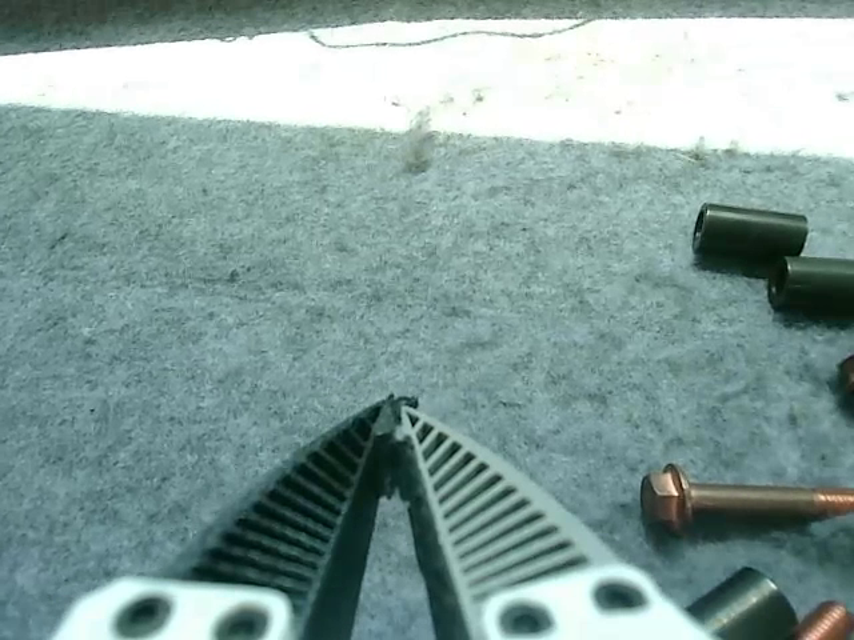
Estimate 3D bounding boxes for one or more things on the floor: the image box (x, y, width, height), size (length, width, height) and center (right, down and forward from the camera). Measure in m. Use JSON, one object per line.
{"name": "black cylindrical tube", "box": [693, 203, 116, 58], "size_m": [0.036, 0.014, 0.016], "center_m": [0.116, -0.029, 0.221]}

